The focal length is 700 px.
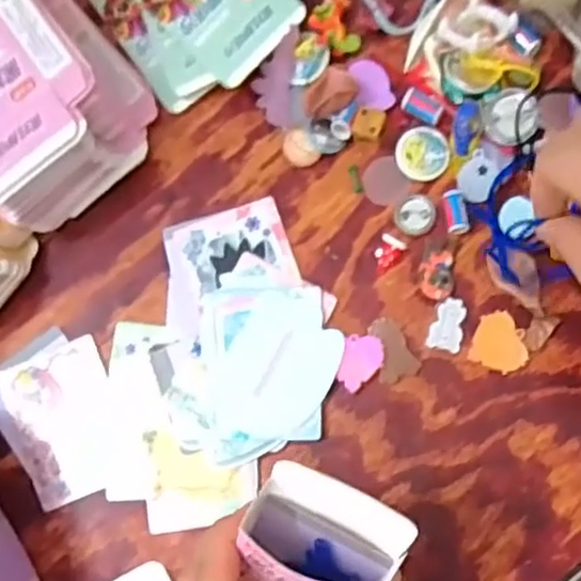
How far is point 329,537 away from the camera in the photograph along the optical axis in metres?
0.30

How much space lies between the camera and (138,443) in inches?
16.10

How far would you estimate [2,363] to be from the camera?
1.446ft

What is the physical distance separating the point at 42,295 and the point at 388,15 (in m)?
0.26

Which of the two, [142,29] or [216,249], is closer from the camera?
[216,249]

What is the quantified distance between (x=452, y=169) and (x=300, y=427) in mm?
173

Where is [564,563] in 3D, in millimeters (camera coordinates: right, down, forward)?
(148, 148, 346)

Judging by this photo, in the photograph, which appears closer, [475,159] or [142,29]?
[475,159]

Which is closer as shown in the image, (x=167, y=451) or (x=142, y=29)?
(x=167, y=451)

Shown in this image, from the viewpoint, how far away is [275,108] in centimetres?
44.6

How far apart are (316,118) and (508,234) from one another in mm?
130

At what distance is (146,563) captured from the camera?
1.289 ft

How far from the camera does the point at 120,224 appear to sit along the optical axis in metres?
0.45

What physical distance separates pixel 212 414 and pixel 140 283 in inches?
3.62

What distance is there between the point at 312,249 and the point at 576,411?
0.582ft

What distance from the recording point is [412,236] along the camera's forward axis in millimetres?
409

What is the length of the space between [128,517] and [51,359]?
4.14 inches

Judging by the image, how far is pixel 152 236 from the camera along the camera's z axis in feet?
1.45

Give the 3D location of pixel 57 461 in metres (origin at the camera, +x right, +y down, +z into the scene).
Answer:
(-0.136, 0.104, 0.420)

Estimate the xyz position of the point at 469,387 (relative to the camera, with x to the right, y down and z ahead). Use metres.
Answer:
(0.101, 0.055, 0.381)

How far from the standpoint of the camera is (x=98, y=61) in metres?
0.46
